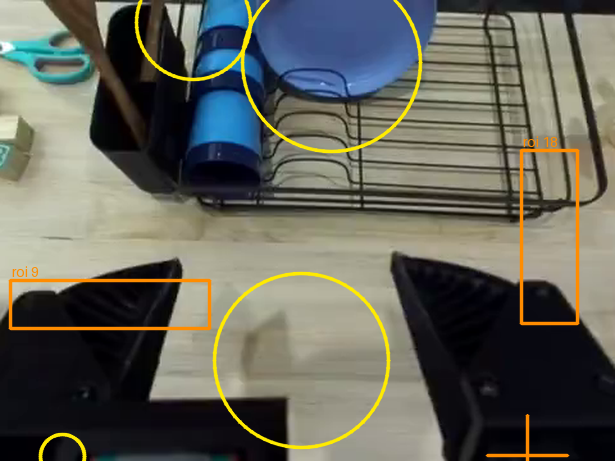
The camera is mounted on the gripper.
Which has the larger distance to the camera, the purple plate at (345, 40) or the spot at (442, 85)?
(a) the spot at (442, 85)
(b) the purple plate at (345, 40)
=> a
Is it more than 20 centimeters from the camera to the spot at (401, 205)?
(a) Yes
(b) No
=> a
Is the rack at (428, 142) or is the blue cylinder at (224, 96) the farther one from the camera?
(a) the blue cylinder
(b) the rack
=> b
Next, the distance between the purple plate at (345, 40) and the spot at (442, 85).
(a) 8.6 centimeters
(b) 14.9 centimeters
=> b
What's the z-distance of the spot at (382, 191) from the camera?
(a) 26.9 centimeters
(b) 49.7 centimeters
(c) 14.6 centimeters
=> b
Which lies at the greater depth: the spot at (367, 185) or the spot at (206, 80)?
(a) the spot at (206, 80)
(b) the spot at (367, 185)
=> b
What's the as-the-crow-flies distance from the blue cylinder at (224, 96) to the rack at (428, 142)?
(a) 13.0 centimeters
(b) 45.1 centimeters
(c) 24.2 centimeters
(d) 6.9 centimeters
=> c
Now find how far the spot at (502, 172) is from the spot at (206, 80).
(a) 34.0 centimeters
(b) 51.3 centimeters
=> a
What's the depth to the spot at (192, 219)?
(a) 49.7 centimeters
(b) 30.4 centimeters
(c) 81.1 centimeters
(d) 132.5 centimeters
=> a
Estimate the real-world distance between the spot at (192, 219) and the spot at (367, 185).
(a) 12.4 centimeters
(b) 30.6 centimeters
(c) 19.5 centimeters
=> c
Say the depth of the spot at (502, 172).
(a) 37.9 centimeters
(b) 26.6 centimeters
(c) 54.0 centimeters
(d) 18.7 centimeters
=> c
